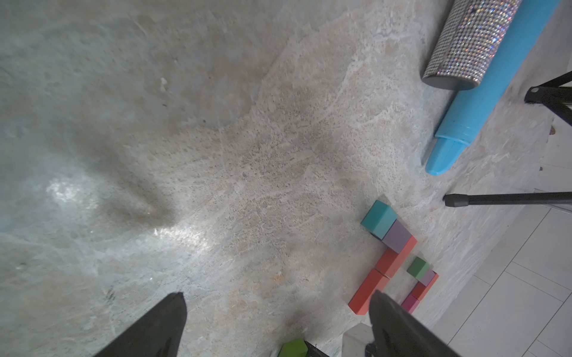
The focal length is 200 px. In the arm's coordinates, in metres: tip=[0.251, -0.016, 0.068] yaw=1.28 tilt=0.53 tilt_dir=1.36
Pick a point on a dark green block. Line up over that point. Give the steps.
Dark green block: pixel (420, 267)
Spot straight below the gripper: (238, 232)
Offset right in the image ≈ 0.286 m
Offset up in the image ≈ -0.160 m
Image right, in the arm's axes = (cos(yaw), sin(yaw)) = (cos(1.28), sin(1.28)) = (0.287, 0.958)
Image up, in the arm's axes = (-sin(yaw), cos(yaw)) = (-0.958, 0.287)
Move = offset right × image right + offset up × image up = 0.286 × (0.287, 0.958) + (-0.160) × (-0.958, 0.287) = (0.235, 0.228) m
Goal = tip + move = (0.251, -0.016) + (0.235, 0.228) = (0.486, 0.212) m
Distance to move = √(0.235² + 0.228²) = 0.327 m
Lined up already (within 0.02 m)? 0.327 ≥ 0.02, so no
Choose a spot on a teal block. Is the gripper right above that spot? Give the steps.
Teal block: pixel (380, 218)
Spot straight below the gripper: (238, 232)
Offset right in the image ≈ 0.140 m
Offset up in the image ≈ -0.026 m (measured parallel to the ground, though from here the point appears above the landing spot)
Image right, in the arm's axes = (cos(yaw), sin(yaw)) = (cos(1.28), sin(1.28)) = (0.287, 0.958)
Image up, in the arm's axes = (-sin(yaw), cos(yaw)) = (-0.958, 0.287)
Move = offset right × image right + offset up × image up = 0.140 × (0.287, 0.958) + (-0.026) × (-0.958, 0.287) = (0.065, 0.127) m
Goal = tip + move = (0.251, -0.016) + (0.065, 0.127) = (0.316, 0.111) m
Distance to move = √(0.065² + 0.127²) = 0.143 m
Lined up (within 0.02 m)? 0.143 ≥ 0.02, so no
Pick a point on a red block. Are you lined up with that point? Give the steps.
Red block: pixel (376, 280)
Spot straight below the gripper: (238, 232)
Offset right in the image ≈ 0.170 m
Offset up in the image ≈ -0.126 m
Image right, in the arm's axes = (cos(yaw), sin(yaw)) = (cos(1.28), sin(1.28)) = (0.287, 0.958)
Image up, in the arm's axes = (-sin(yaw), cos(yaw)) = (-0.958, 0.287)
Move = offset right × image right + offset up × image up = 0.170 × (0.287, 0.958) + (-0.126) × (-0.958, 0.287) = (0.169, 0.127) m
Goal = tip + move = (0.251, -0.016) + (0.169, 0.127) = (0.420, 0.111) m
Distance to move = √(0.169² + 0.127²) = 0.211 m
Lined up (within 0.02 m)? 0.211 ≥ 0.02, so no
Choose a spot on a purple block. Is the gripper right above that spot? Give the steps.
Purple block: pixel (398, 236)
Spot straight below the gripper: (238, 232)
Offset right in the image ≈ 0.182 m
Offset up in the image ≈ -0.060 m
Image right, in the arm's axes = (cos(yaw), sin(yaw)) = (cos(1.28), sin(1.28)) = (0.287, 0.958)
Image up, in the arm's axes = (-sin(yaw), cos(yaw)) = (-0.958, 0.287)
Move = offset right × image right + offset up × image up = 0.182 × (0.287, 0.958) + (-0.060) × (-0.958, 0.287) = (0.110, 0.157) m
Goal = tip + move = (0.251, -0.016) + (0.110, 0.157) = (0.361, 0.141) m
Distance to move = √(0.110² + 0.157²) = 0.192 m
Lined up (within 0.02 m)? 0.192 ≥ 0.02, so no
